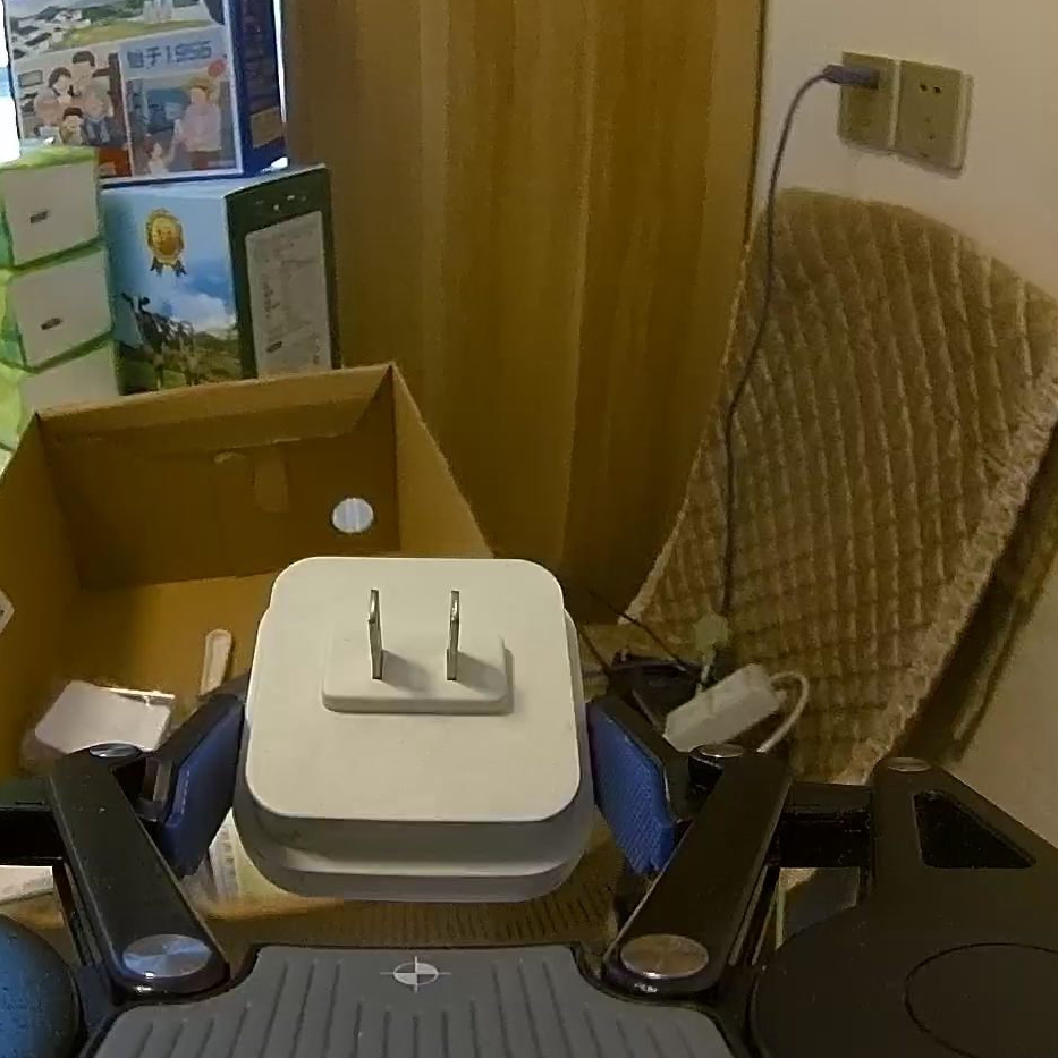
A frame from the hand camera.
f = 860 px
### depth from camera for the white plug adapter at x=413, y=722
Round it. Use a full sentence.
The estimated depth of the white plug adapter at x=413, y=722 from the camera is 12cm.

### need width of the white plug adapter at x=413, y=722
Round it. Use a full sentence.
The white plug adapter at x=413, y=722 measures 5cm across.

